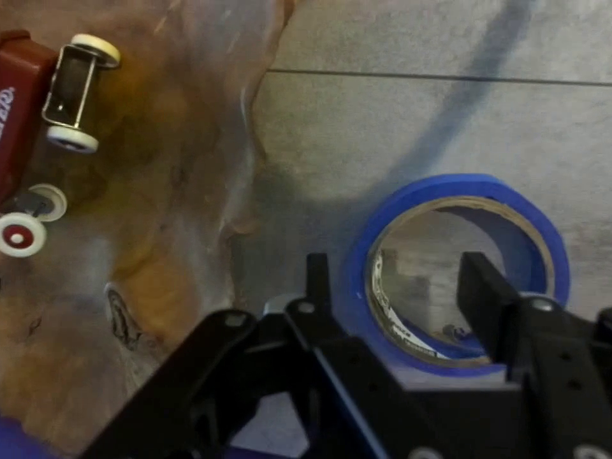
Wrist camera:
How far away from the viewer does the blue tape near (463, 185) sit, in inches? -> Roughly 8.3 in.
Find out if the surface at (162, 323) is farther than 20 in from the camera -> no
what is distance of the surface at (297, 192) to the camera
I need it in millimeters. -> Its depth is about 237 mm.
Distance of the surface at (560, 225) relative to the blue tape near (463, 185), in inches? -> approx 2.0 in
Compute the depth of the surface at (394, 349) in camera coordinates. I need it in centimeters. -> It's 23.9 cm away.
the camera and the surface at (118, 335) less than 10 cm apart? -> no
